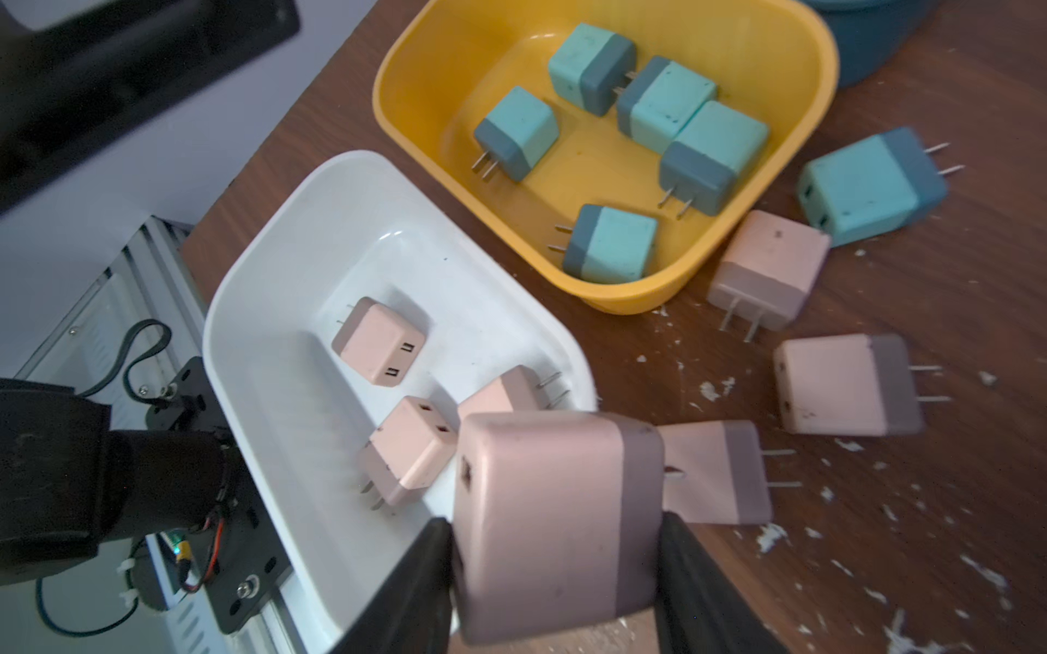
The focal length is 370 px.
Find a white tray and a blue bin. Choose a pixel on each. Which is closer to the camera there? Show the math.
White tray: at (357, 237), depth ~ 27.7 cm
Blue bin: at (870, 25), depth ~ 17.7 cm
Depths: 17.7 < 27.7
Answer: blue bin
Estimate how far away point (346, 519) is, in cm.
20.8
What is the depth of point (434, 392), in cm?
25.1
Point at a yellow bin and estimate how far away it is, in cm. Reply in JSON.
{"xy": [474, 48], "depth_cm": 28.4}
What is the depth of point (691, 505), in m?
0.169
